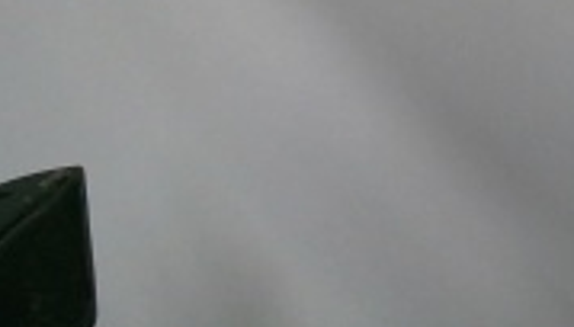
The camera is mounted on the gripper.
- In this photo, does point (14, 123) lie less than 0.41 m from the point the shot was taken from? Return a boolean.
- True
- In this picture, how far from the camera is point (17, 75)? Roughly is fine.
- It's 0.19 m away.
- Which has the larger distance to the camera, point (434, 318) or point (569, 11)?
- Point (569, 11) is more distant.
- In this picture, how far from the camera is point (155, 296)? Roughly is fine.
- That's 0.14 m.
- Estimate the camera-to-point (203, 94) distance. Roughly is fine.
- 0.17 m or so.
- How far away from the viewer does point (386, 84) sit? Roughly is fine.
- The camera is 0.16 m from point (386, 84).
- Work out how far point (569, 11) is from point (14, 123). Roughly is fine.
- I'd say 0.14 m.
